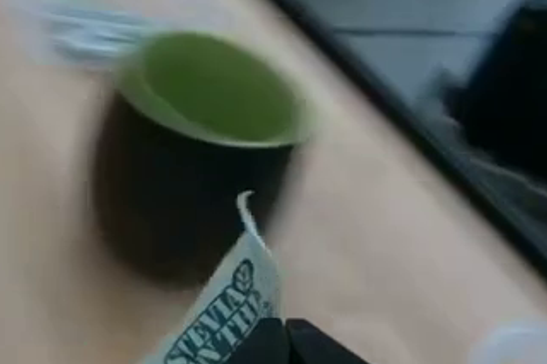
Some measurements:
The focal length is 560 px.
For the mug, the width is 7.9 cm.
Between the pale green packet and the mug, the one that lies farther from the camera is the mug.
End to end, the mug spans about 11.7 cm.
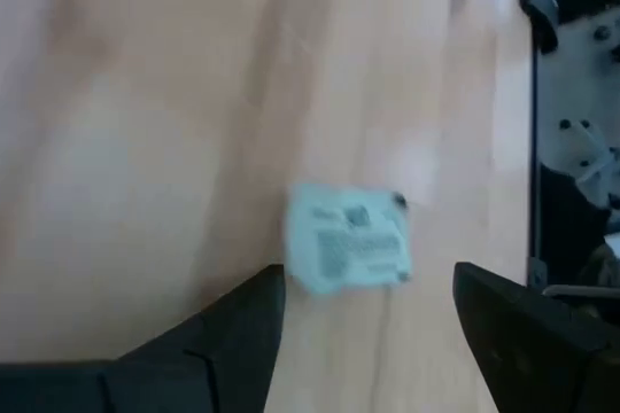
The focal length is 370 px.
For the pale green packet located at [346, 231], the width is 3.1 cm.
